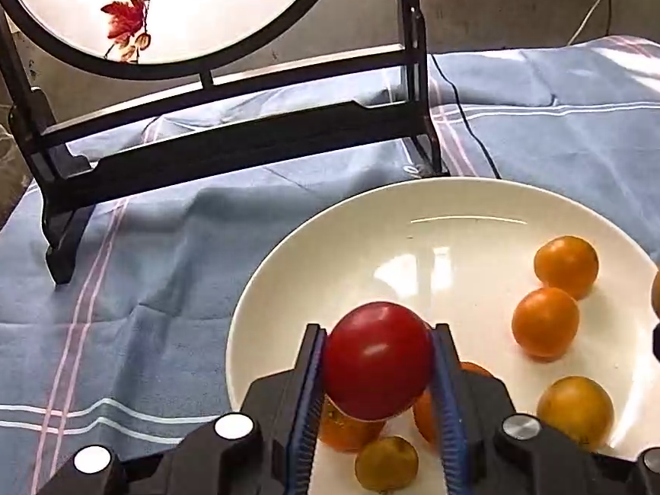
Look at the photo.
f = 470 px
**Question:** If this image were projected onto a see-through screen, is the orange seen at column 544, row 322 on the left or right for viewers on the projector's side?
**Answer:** Right.

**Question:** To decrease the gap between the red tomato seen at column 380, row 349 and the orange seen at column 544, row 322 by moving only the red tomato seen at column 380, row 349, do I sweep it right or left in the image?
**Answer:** Right.

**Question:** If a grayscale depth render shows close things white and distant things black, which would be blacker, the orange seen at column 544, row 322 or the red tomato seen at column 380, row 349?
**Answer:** The orange.

